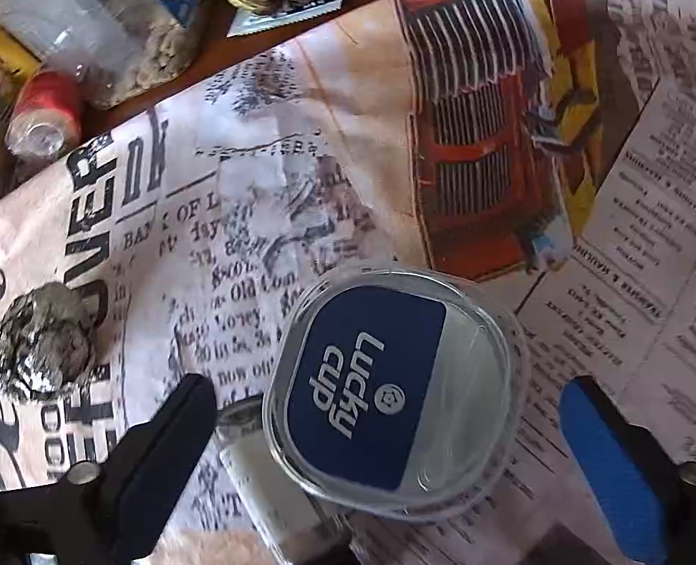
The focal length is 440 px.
From the camera's viewpoint, the farther of the spot at pixel (294,164) and the spot at pixel (337,297) is the spot at pixel (294,164).
The spot at pixel (108,47) has a depth from the camera of 20.8 cm.
The spot at pixel (388,148) lies at roughly 17.1 cm from the camera.
Seen from the camera, the spot at pixel (392,325) lies at a depth of 12.1 cm.
Measured from the camera, the spot at pixel (119,33) sits behind the spot at pixel (366,357) by 8.4 cm.
